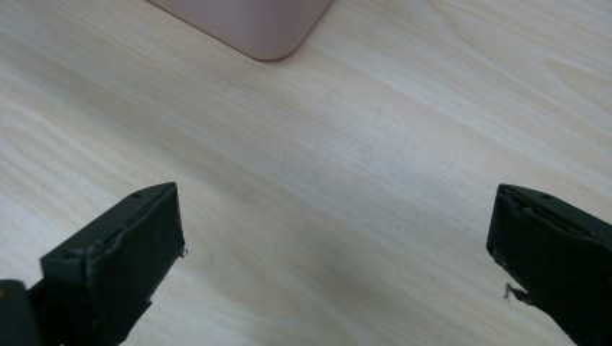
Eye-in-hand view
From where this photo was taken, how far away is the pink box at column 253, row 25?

15.1 centimeters

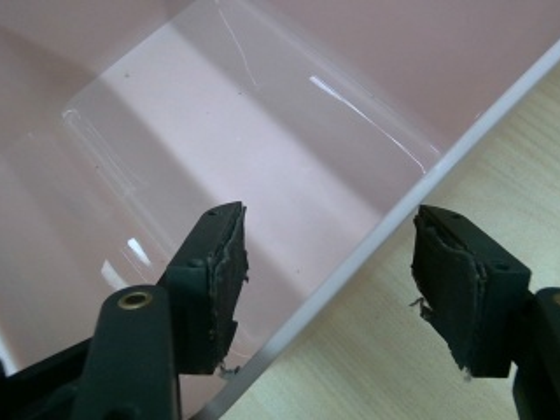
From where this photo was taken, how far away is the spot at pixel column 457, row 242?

8.1 centimeters

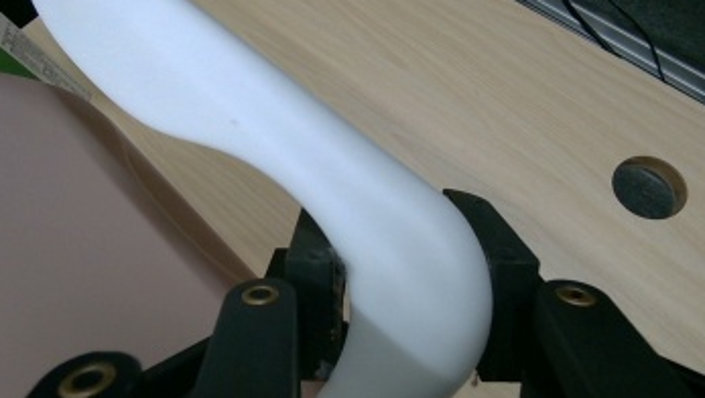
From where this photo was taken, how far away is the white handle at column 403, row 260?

7.5 centimeters

